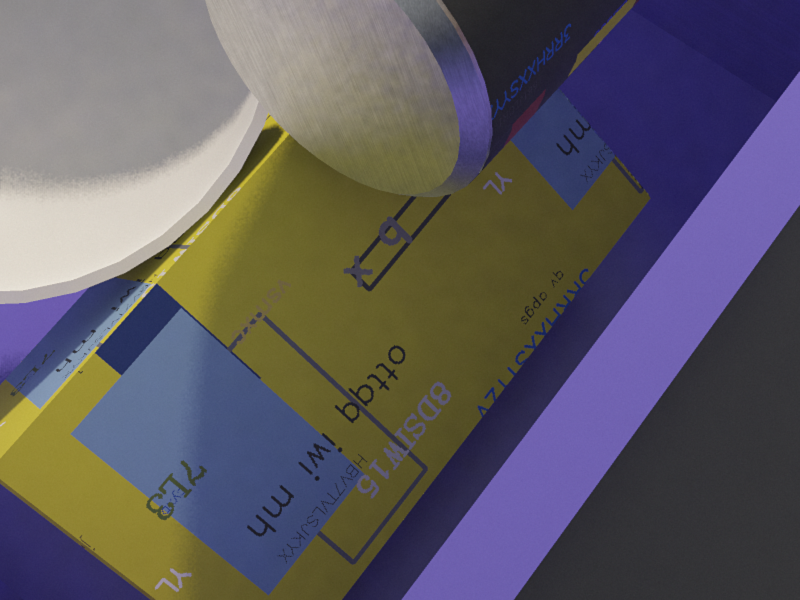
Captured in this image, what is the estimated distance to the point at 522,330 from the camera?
313 mm

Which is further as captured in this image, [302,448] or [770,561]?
[770,561]

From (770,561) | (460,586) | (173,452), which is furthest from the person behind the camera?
(770,561)

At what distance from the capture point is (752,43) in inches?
14.91

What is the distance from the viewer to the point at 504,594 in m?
0.18

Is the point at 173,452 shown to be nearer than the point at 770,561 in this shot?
Yes

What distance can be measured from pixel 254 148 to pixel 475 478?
0.405 feet

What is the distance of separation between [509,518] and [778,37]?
239mm

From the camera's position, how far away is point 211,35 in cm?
30.9

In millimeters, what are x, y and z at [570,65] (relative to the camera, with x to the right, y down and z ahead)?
(35, -48, 241)

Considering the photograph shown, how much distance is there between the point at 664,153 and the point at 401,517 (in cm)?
16.2

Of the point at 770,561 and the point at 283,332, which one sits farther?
the point at 770,561

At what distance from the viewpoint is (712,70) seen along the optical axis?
399 millimetres

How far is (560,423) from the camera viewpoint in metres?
0.19

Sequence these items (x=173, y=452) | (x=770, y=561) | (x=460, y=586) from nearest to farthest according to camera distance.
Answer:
(x=460, y=586) < (x=173, y=452) < (x=770, y=561)

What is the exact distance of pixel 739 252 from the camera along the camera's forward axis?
19.9 centimetres

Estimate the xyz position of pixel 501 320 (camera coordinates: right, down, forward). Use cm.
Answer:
(2.7, 0.5, 31.0)

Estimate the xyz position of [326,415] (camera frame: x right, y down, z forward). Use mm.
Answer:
(-18, 28, 290)

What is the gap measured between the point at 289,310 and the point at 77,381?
0.172 feet

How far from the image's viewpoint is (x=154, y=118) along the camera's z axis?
315mm

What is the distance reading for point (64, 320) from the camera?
0.32 metres

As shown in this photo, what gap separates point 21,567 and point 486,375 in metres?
0.15

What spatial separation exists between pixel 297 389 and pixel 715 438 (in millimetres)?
144
